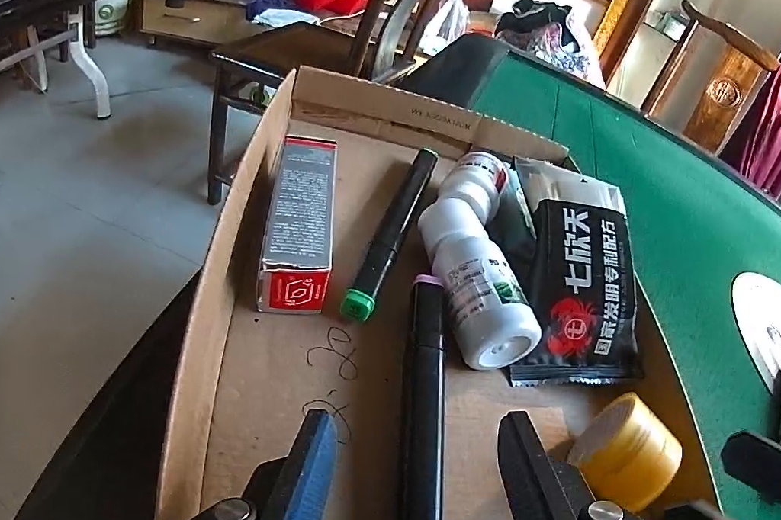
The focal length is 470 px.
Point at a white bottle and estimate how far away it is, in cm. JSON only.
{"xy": [498, 329], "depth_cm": 17.8}
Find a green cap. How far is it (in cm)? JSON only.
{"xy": [358, 305], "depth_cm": 18.4}
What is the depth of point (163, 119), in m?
1.525
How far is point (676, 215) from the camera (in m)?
0.413
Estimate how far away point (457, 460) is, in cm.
17.2
